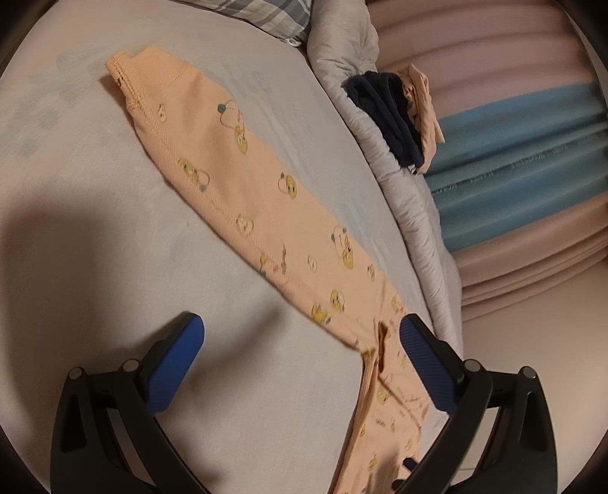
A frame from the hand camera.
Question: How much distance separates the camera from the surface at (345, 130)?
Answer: approximately 43.3 centimeters

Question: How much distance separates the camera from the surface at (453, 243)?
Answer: approximately 127.7 centimeters

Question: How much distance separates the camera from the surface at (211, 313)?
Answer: approximately 10.8 centimeters

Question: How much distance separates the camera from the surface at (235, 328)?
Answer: approximately 11.6 centimeters

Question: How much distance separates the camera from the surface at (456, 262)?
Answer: approximately 130.1 centimeters

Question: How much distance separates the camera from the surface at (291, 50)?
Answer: approximately 35.4 centimeters

